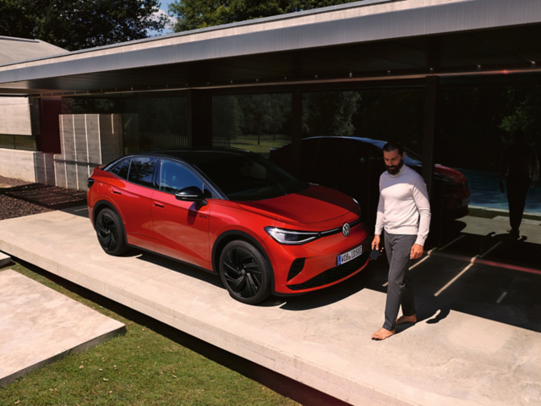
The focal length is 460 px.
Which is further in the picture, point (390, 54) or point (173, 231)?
point (173, 231)

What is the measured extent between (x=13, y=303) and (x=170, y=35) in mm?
3964

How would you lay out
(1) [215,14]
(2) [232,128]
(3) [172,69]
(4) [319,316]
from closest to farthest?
1. (4) [319,316]
2. (3) [172,69]
3. (2) [232,128]
4. (1) [215,14]

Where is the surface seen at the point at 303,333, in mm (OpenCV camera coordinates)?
(313, 1260, 4485)

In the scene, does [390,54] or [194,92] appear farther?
[194,92]

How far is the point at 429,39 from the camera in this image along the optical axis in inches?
159

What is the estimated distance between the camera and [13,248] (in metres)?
7.62

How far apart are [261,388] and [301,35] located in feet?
11.0

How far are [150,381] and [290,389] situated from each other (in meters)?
1.36

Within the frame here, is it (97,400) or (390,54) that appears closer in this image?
(97,400)

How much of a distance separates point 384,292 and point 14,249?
19.6 feet

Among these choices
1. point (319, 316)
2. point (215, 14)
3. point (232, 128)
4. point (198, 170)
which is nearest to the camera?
point (319, 316)

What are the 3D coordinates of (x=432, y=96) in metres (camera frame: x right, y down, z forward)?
(2.32, -1.54, 6.74)

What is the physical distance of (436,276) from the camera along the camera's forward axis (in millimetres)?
6106

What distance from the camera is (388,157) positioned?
162 inches

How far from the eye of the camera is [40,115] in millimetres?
15613

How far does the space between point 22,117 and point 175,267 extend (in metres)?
12.4

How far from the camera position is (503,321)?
478 centimetres

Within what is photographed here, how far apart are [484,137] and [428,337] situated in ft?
11.5

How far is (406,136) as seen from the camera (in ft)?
24.1

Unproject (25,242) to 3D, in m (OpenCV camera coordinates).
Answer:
(-4.14, 0.67, 7.72)

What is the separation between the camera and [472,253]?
683 cm

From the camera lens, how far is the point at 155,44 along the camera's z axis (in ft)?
20.2
